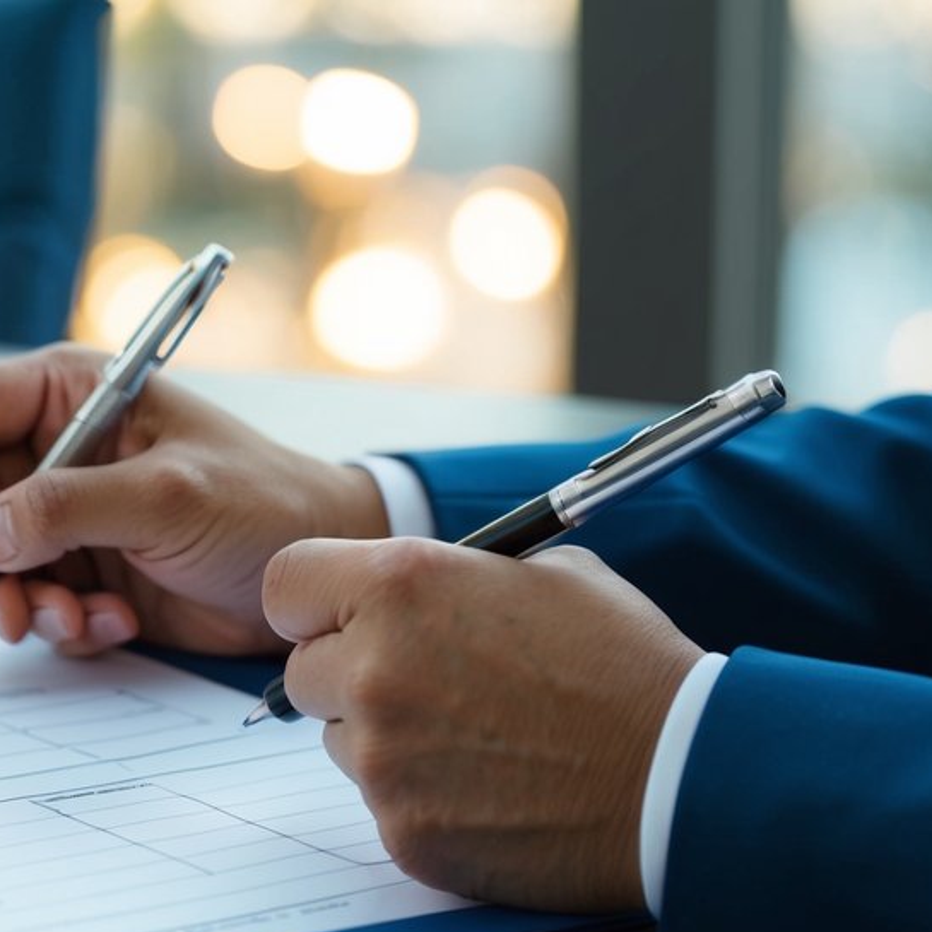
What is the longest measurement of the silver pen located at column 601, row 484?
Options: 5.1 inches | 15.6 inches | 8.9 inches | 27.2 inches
5.1 inches

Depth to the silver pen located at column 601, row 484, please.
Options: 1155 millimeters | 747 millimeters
747 millimeters

